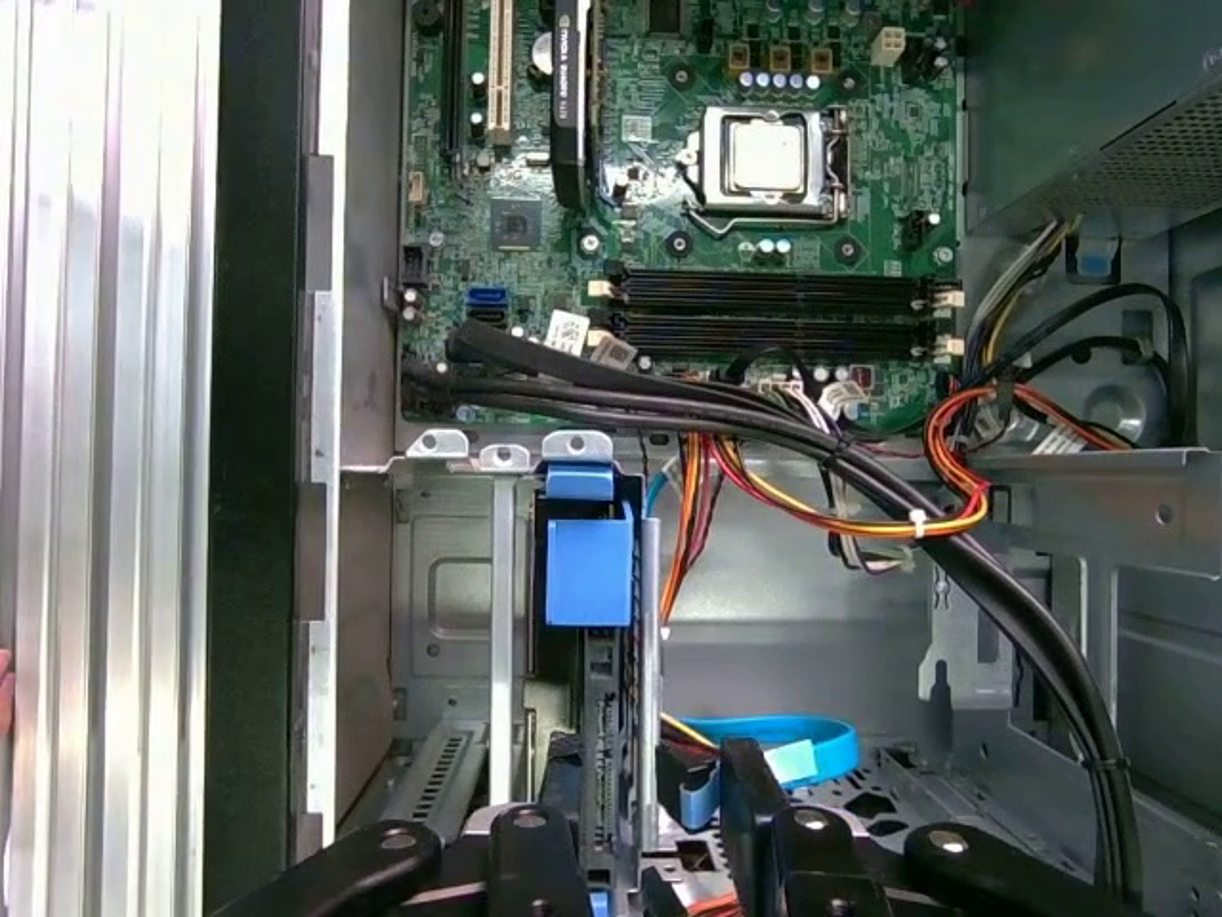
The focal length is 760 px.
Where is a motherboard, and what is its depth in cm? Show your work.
Position in the image: (655, 186)
Endpoints: (403, 213), (957, 213)
Size in the image = 957 - 403 = 554 px
True size ~ 24.5 cm
Depth = focal length * true size / size in the image = 760 * 24.5 / 554 = 33.6 cm
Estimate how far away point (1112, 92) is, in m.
0.248
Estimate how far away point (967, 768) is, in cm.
32.3
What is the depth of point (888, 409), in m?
0.332
